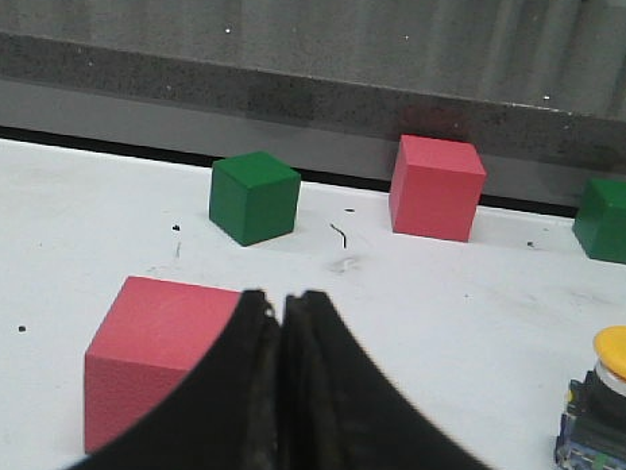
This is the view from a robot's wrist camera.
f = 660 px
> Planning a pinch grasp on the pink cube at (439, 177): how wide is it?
7.0 centimetres
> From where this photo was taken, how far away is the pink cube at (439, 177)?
49.4 centimetres
